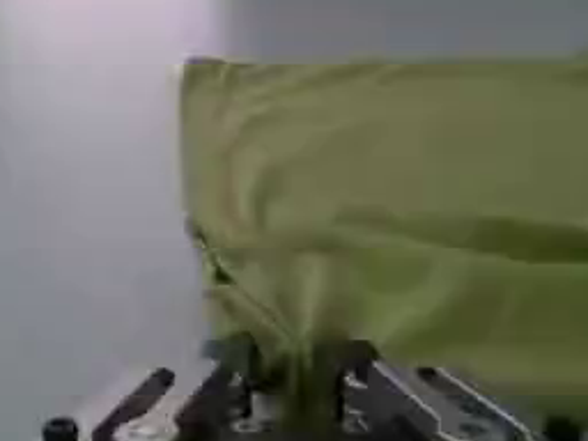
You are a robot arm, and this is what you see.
Give me the depth of the cloth at (582, 230). Report lengths in cm. Round it.
=> 31 centimetres
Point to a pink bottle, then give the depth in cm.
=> Can't see any pink bottle
Need depth of the surface at (152, 125) from the camera. Report lengths in cm. Round it.
=> 42 centimetres
